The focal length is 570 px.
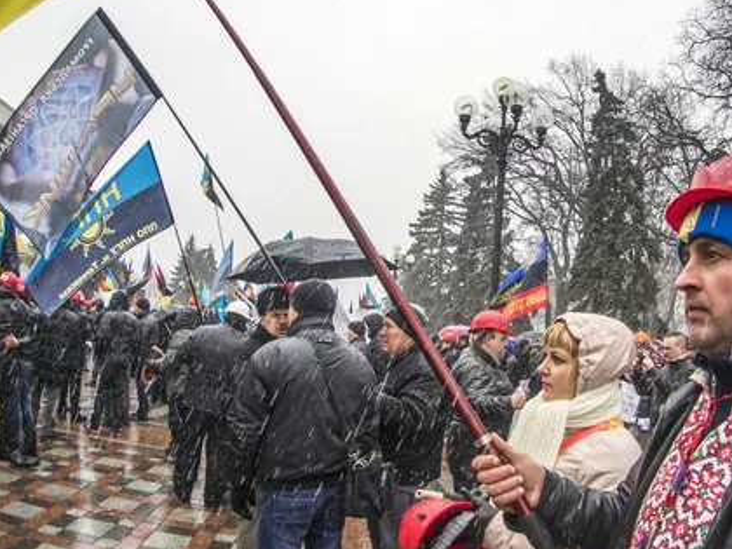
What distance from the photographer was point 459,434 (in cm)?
508

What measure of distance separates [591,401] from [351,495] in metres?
1.69

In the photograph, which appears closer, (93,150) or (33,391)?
(93,150)

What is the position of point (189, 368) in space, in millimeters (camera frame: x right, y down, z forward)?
(-1845, 996, 6164)

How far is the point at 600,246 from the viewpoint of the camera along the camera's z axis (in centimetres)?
2601

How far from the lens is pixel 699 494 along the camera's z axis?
1.23 metres

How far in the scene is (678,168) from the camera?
21.2 m

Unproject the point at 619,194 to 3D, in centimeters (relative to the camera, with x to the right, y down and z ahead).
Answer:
(1192, -375, 2618)

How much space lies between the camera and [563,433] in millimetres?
2229

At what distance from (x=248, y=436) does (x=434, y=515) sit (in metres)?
1.50

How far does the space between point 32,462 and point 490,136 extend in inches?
340

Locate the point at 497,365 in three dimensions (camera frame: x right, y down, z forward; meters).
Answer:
(1.23, 0.85, 5.24)

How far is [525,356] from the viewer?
33.1ft

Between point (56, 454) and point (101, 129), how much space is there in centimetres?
462

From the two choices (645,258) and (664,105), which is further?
(645,258)

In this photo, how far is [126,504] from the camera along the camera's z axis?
5944mm

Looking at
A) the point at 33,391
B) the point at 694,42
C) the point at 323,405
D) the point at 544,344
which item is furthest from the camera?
the point at 694,42

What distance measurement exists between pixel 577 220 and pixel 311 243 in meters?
25.9

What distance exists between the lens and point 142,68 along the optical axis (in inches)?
186

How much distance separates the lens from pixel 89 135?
5207mm

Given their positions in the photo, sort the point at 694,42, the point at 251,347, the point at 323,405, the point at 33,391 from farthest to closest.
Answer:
the point at 694,42, the point at 33,391, the point at 251,347, the point at 323,405

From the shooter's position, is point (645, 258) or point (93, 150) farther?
point (645, 258)

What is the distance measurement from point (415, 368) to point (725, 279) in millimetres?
2627
